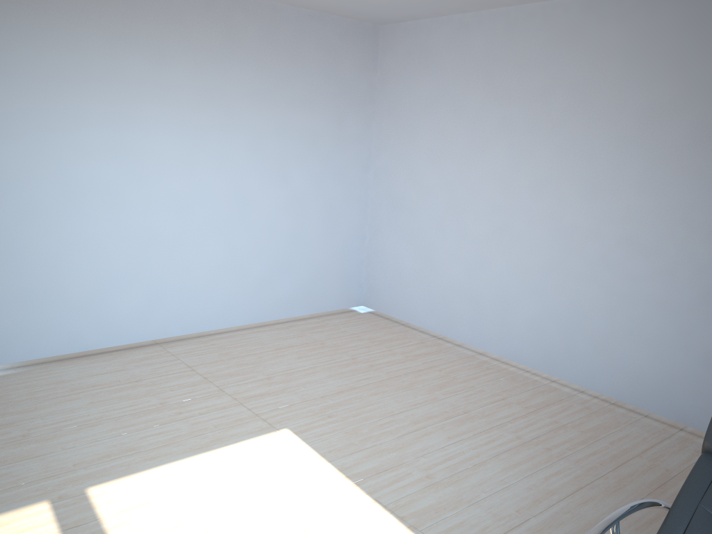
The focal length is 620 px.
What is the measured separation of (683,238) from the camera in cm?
411

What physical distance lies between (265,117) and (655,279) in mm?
3446

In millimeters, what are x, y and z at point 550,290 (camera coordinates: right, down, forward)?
(1551, 191, 4922)

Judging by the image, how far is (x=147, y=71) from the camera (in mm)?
4781

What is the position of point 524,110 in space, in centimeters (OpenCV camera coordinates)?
(136, -126, 496)

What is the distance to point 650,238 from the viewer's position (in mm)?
4279

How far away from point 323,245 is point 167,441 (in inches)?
117

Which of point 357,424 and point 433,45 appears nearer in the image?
point 357,424

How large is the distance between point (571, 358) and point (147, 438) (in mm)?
3164

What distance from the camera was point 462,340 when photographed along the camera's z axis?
567 centimetres

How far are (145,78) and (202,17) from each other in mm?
703

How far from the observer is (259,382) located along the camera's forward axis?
4.60m

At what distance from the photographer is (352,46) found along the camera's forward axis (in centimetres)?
598

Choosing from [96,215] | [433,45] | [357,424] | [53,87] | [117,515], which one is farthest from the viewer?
[433,45]

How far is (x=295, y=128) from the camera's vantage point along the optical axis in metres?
5.74

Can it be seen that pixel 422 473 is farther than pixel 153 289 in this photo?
No

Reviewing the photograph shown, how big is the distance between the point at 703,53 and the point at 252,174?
11.7 ft

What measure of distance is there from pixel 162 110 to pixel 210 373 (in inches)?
83.0

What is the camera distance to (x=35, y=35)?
425cm

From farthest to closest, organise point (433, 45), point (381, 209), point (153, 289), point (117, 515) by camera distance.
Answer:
point (381, 209) → point (433, 45) → point (153, 289) → point (117, 515)

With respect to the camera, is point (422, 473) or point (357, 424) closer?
point (422, 473)

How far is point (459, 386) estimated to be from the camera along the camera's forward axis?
475 centimetres

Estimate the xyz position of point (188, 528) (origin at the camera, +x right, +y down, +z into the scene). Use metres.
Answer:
(-0.78, 1.21, 2.86)
